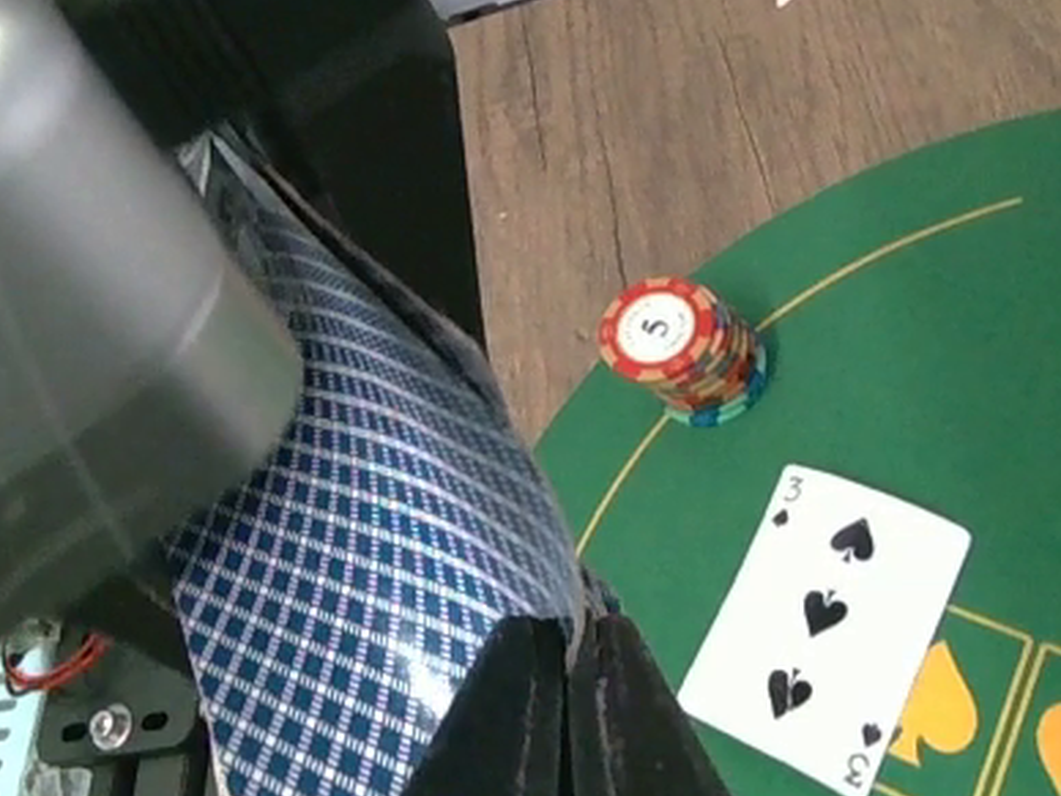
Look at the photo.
- the spade card aperture needed: 5.9 cm
- length estimate for the spade card: 8.5 cm
- lens-to-spade card distance: 31.5 cm
